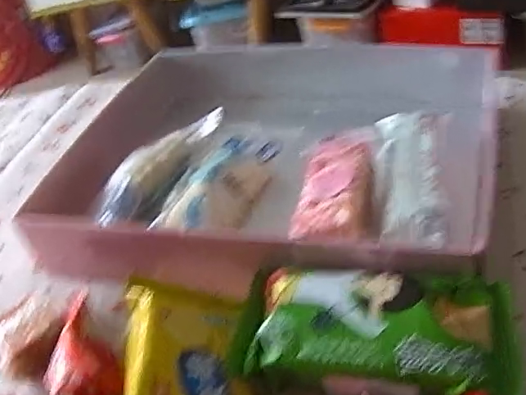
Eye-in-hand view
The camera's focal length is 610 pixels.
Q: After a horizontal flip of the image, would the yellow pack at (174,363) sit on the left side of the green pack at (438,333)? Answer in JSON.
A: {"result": "no"}
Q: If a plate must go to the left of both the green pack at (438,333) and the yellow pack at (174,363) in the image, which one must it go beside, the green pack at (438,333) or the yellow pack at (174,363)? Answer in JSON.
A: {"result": "the yellow pack"}
